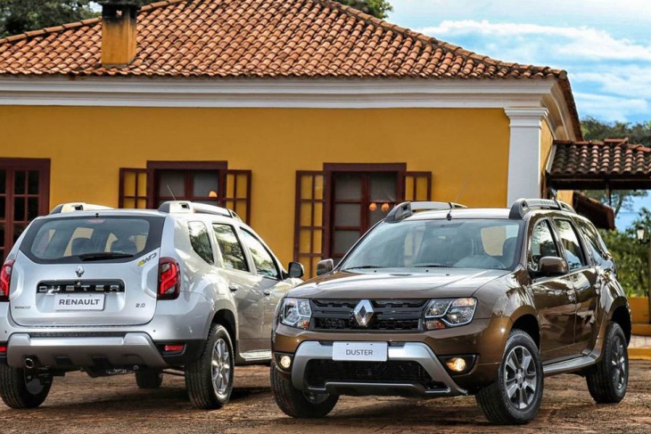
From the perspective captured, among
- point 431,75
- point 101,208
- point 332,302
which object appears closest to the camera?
point 332,302

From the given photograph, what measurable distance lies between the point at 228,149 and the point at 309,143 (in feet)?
4.30

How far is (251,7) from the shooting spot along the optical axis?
30.2 metres

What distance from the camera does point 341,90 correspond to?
25212 millimetres

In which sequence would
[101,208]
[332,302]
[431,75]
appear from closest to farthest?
1. [332,302]
2. [101,208]
3. [431,75]

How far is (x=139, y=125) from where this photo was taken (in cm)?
2609

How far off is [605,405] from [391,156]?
37.0 feet

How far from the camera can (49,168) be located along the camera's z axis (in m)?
26.3

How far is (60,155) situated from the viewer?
86.3 feet

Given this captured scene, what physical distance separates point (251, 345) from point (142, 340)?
7.88ft

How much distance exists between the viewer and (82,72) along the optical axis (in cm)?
2575

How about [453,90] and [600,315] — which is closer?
[600,315]

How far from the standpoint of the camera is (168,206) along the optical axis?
13.9 metres

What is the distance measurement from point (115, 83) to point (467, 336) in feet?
51.2

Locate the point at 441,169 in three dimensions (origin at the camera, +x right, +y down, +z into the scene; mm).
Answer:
(1752, -712, 24899)

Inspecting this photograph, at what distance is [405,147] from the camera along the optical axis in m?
25.1

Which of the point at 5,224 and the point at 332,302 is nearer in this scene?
the point at 332,302

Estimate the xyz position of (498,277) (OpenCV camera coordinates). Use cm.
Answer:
(125, 44, 1194)

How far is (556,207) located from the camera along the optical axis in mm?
14593

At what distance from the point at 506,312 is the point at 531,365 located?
611mm

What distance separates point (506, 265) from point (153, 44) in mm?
16401

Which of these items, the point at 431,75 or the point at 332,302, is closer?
the point at 332,302

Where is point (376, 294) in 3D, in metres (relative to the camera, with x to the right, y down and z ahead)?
(0.36, 0.54, 11.58)
